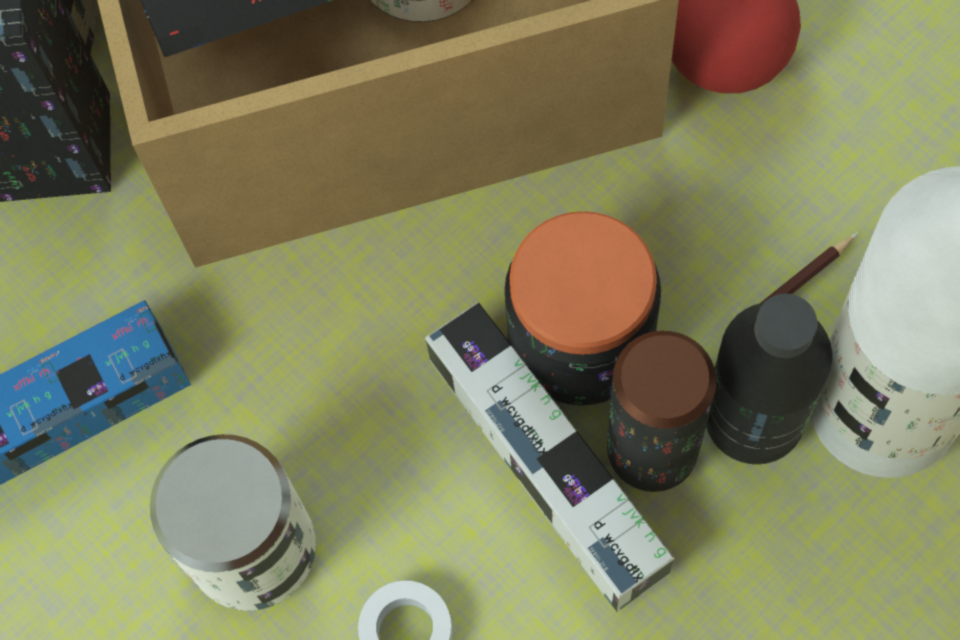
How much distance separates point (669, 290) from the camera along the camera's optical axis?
107.2cm

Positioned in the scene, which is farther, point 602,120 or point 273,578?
point 602,120

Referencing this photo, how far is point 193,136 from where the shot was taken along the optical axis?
94.1 centimetres

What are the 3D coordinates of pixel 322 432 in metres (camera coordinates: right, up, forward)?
(-0.093, -0.066, 1.050)

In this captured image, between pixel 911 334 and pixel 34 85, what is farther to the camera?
pixel 34 85

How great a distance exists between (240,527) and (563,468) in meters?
0.187

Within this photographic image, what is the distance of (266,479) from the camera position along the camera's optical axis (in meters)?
0.927

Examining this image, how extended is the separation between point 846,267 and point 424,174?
26.0cm

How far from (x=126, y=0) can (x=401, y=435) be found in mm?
296

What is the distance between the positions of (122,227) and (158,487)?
232mm

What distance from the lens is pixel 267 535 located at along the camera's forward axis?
3.008ft

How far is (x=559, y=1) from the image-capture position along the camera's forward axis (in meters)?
1.141

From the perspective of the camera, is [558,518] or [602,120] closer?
[558,518]

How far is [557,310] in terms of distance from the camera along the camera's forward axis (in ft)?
3.163

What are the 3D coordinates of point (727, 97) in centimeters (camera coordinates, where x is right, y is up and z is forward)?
(15.5, 13.9, 111.5)

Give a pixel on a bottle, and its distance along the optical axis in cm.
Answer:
(768, 379), 91.7 cm

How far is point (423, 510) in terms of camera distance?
1031 mm

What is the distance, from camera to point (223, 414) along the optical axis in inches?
41.60
